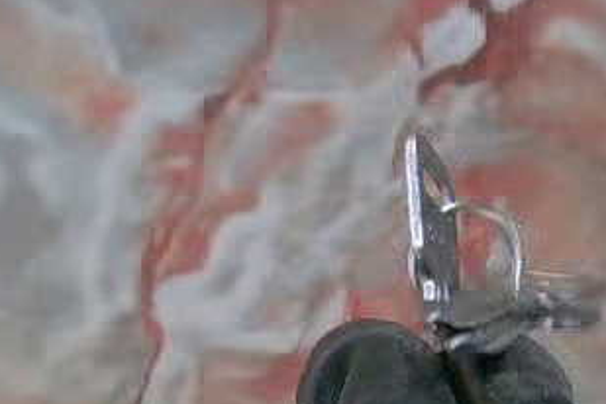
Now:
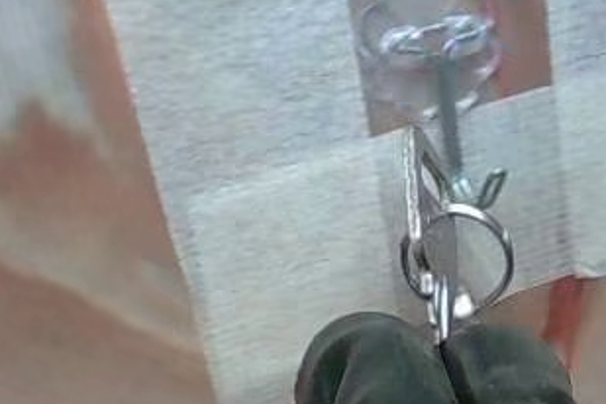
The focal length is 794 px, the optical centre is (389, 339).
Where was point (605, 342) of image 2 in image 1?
out of view
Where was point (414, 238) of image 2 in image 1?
moved
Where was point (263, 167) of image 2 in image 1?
out of view
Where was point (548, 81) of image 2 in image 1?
out of view
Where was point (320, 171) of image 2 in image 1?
out of view
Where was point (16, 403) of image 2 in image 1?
out of view
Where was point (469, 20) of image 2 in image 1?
out of view
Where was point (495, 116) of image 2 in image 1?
out of view
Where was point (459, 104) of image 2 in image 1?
out of view
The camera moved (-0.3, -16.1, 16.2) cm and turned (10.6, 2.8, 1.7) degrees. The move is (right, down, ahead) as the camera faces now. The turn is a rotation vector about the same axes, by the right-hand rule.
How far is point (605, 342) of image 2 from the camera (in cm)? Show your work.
In image 1: out of view, so can't triangulate
Depth ≈ 14.6 cm
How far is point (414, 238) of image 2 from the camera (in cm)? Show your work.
In image 1: it moved, so can't triangulate
Depth ≈ 12.8 cm
